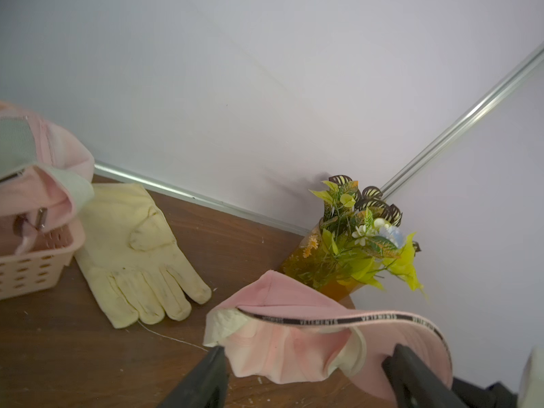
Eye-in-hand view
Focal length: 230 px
please estimate depth for the pale glove at x=138, y=247
about 13.7 inches

Looking at the gripper, is the pale glove at x=138, y=247 off to its left or its right?
left

